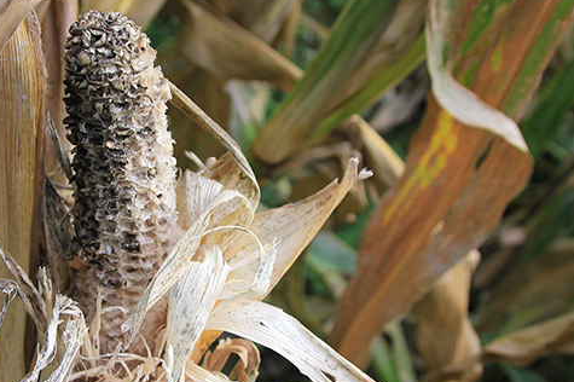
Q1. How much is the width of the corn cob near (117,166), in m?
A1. 0.040 meters

